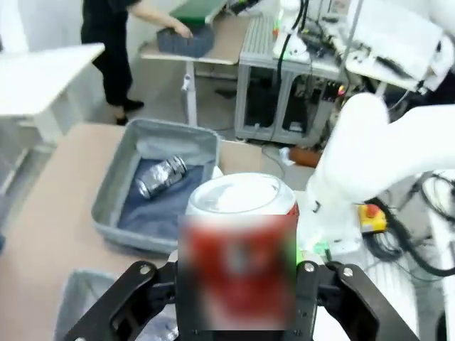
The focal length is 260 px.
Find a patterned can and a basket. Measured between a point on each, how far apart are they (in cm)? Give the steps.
Patterned can: pixel (161, 177), depth ~ 56.0 cm
Basket: pixel (117, 187), depth ~ 54.2 cm
Offset across the image ~ 10.3 cm
Depth offset = 56.0 - 54.2 = 1.8 cm
Distance = sqrt(offset across the image**2 + depth offset**2) = sqrt(10.3**2 + 1.8**2) = 10.5 cm
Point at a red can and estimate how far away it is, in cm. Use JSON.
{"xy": [241, 249], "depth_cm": 8.8}
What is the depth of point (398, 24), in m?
1.21
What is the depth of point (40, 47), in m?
1.25
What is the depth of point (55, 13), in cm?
125.0
